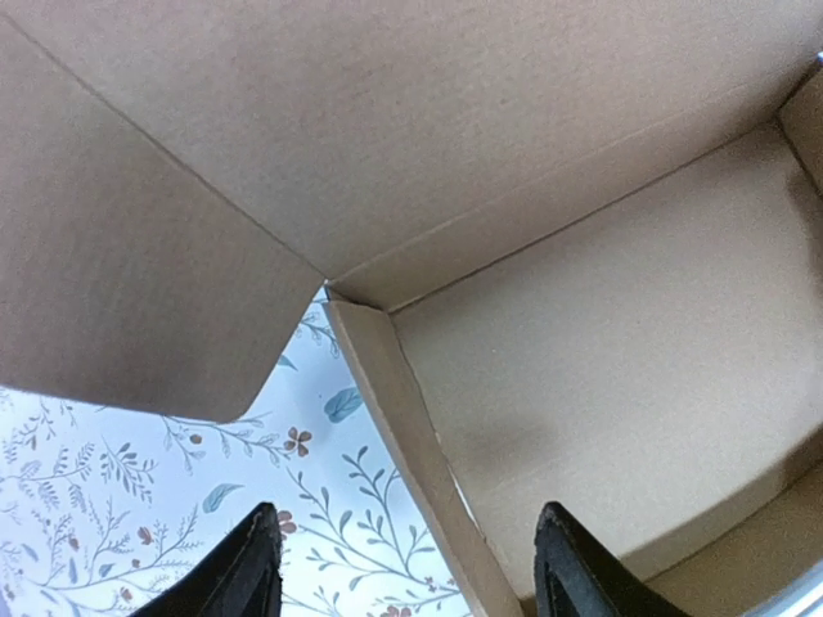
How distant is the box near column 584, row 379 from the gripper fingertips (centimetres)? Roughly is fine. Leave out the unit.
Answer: 13
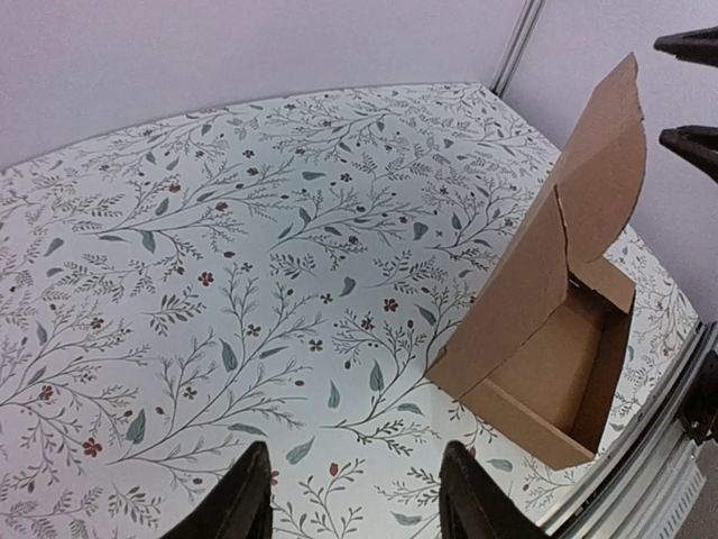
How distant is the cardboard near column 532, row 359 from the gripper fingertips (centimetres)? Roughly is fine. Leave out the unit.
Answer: 37
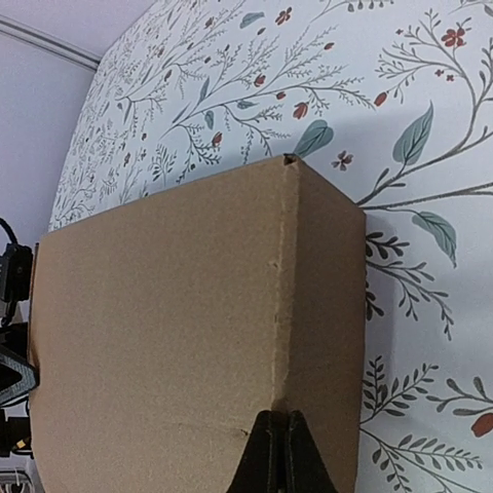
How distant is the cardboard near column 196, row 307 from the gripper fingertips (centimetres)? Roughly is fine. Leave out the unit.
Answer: 5
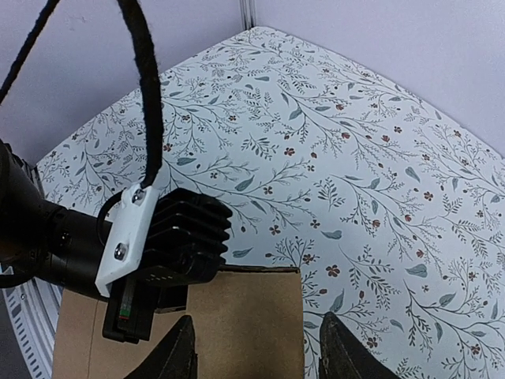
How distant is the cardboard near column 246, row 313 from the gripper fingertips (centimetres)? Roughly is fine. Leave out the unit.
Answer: 4
